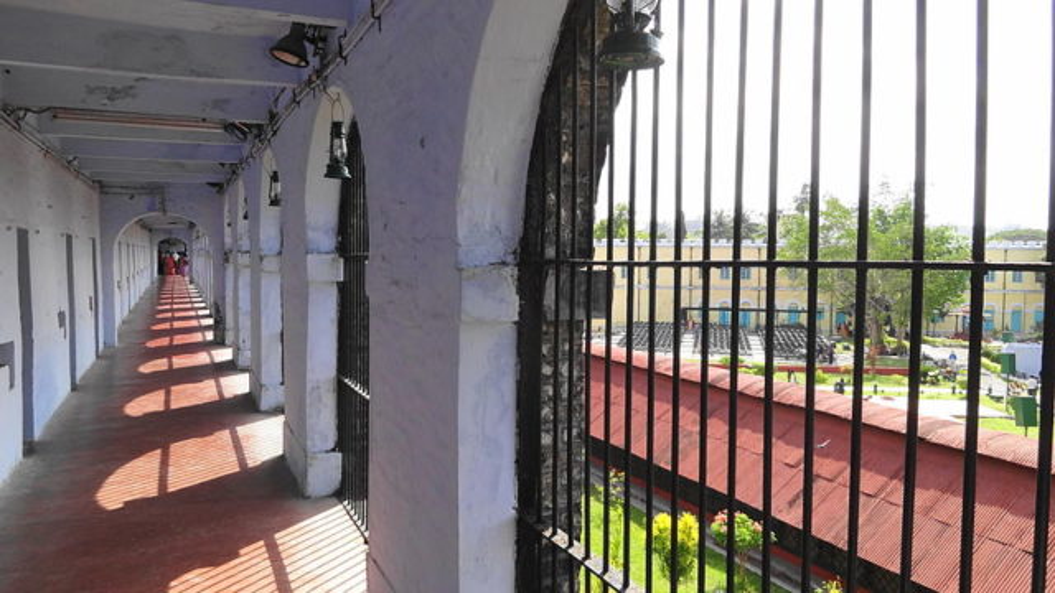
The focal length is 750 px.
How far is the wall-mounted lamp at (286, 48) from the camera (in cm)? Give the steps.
Endpoints: (295, 23), (295, 67)
Real size ≈ 31.4 cm
Size in pixels = 67 - 23 = 44 px
Distance = focal length × real size / size in pixels = 750 × 31.4 / 44 = 535.2 cm
